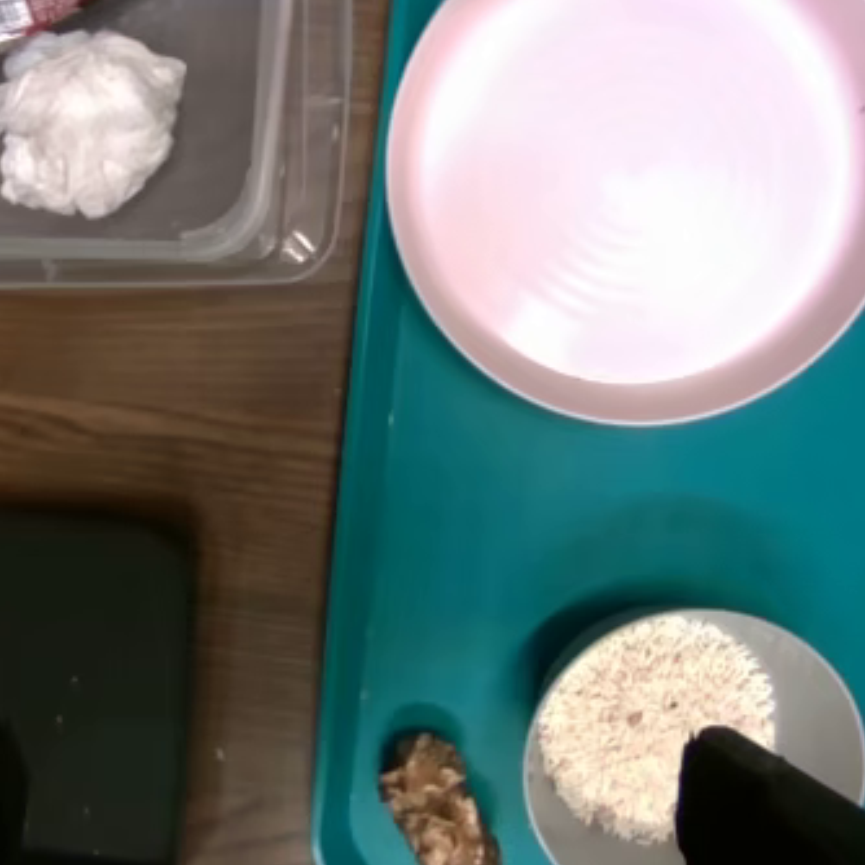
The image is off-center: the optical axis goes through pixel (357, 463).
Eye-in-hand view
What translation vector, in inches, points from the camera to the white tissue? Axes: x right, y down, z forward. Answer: [-3.7, -5.0, 11.6]
